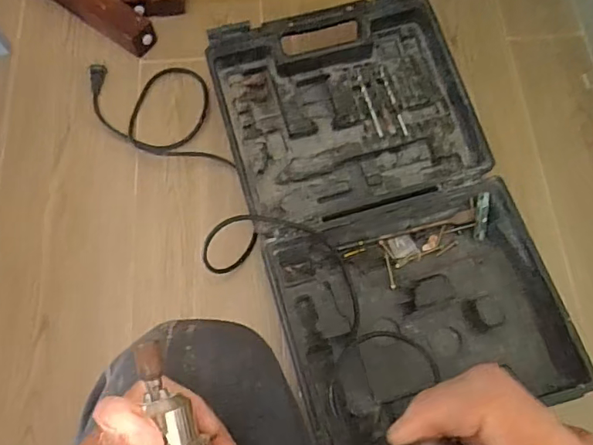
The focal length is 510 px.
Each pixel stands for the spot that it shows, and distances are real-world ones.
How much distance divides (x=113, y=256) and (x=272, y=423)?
18.72 inches

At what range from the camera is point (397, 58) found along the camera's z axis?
30.93 inches

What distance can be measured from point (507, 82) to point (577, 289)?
33.2 cm

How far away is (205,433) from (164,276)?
48.1 centimetres

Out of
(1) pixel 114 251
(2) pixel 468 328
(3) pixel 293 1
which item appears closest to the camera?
(2) pixel 468 328

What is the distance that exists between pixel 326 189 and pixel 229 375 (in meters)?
0.44

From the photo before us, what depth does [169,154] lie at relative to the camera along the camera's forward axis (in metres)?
0.78

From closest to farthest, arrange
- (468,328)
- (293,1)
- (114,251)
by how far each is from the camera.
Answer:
(468,328) → (114,251) → (293,1)

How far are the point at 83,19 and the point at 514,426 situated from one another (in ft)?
2.98

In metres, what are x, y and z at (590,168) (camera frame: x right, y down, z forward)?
(0.448, -0.082, 0.777)

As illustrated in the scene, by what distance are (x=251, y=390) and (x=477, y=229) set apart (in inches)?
19.16

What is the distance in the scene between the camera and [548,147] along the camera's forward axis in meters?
0.79

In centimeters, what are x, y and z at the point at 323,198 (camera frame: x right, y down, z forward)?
(3.8, -3.3, 72.2)

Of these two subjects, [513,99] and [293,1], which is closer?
[513,99]

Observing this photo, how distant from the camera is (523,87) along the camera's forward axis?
0.81 meters

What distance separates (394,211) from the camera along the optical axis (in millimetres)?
691

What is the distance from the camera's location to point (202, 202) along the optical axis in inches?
29.52

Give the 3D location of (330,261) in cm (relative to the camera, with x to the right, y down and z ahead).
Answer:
(4.6, 5.2, 68.3)

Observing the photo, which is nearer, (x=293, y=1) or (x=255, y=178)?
(x=255, y=178)

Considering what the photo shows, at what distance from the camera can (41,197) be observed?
0.76 metres

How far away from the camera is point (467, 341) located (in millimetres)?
659

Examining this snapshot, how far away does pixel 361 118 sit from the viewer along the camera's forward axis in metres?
0.76

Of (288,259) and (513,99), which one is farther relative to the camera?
(513,99)
